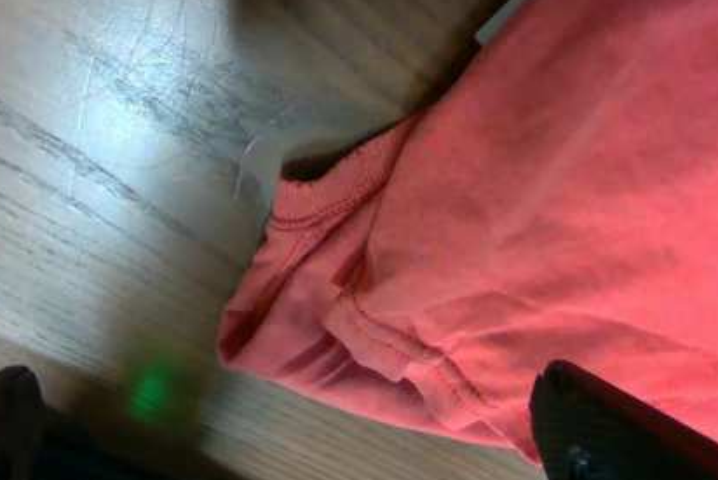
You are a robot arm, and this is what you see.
Would the gripper have to move left or right to meet the fabric at (x=588, y=220)? Answer: Right
What is the forward (approach-axis) distance from the jaw tips to the fabric at (x=588, y=220)? Measure in inches. Answer: Approximately 2.9 inches
